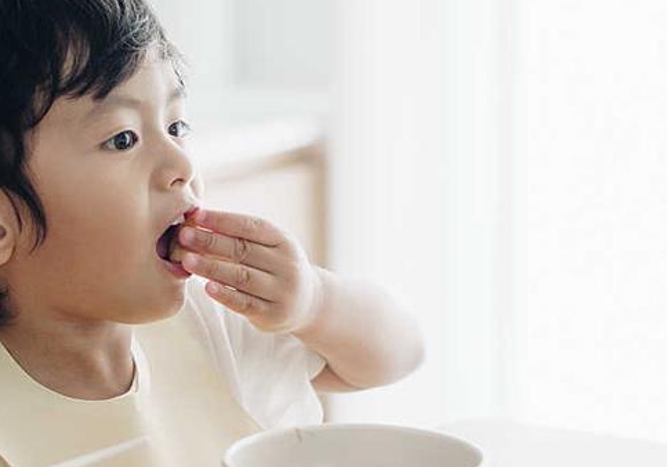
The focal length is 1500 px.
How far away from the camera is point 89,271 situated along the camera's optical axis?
1.26m

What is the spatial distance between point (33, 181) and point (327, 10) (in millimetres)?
1933

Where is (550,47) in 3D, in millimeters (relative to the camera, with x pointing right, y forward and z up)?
(386, 2680, 331)

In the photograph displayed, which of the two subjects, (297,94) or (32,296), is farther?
(297,94)

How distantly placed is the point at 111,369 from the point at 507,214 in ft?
4.94

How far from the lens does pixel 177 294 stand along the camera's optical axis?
4.16 ft

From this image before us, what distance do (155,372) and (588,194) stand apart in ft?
4.77

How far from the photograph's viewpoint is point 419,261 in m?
2.86

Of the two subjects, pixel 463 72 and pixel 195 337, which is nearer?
pixel 195 337

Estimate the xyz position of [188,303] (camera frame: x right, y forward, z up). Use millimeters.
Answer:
(-139, 1436, -67)

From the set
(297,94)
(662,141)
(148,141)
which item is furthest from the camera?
(297,94)

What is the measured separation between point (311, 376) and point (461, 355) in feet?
4.50

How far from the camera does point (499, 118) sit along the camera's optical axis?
2.73 meters

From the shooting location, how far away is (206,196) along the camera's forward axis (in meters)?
2.50

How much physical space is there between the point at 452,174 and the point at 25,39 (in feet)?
5.40

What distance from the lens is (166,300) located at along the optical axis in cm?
126

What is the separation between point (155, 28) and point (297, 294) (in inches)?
10.2

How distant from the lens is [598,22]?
263 cm

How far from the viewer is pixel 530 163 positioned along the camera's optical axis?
2.72 metres

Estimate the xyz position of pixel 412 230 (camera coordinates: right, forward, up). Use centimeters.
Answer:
(15, 287, 1)

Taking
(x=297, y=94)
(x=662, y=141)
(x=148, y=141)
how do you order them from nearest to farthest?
1. (x=148, y=141)
2. (x=662, y=141)
3. (x=297, y=94)

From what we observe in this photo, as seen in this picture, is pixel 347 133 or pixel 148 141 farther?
pixel 347 133

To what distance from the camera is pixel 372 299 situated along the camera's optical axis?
57.9 inches
